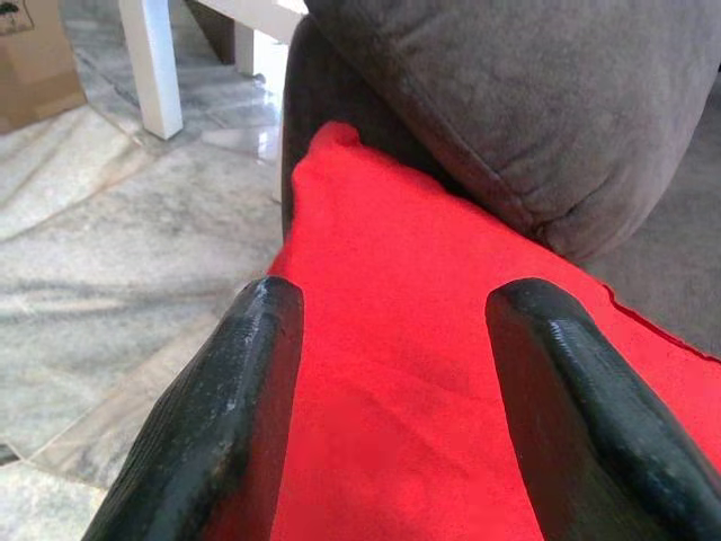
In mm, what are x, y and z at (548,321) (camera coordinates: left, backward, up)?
(-32, -77, -9)

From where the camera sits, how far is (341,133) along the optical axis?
0.296m

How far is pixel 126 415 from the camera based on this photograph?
575 mm

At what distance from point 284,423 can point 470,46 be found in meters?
0.199

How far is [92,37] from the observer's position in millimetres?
943

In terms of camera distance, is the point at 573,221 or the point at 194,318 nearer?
the point at 573,221

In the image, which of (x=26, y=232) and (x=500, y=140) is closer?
(x=500, y=140)

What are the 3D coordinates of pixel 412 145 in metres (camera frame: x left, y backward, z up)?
(-0.030, -0.270, 0.074)

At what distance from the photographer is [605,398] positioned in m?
0.061

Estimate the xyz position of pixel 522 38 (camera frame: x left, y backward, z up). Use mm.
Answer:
(-74, -210, 108)

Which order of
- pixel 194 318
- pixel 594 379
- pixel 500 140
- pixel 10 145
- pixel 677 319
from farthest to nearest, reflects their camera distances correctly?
pixel 10 145
pixel 194 318
pixel 677 319
pixel 500 140
pixel 594 379

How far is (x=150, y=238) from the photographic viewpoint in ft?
2.378

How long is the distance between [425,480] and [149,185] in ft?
2.386

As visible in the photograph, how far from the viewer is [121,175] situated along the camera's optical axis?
779 mm

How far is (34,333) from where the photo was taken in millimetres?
604

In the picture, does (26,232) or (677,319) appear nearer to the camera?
(677,319)

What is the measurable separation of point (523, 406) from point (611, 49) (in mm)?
211

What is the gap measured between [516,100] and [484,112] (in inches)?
0.61

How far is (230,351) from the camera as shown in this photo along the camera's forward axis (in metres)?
0.068

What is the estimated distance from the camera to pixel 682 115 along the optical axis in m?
0.264

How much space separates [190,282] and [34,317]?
20.6 centimetres

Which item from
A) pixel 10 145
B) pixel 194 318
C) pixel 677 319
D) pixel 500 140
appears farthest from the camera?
pixel 10 145

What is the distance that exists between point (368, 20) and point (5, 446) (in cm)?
61.0
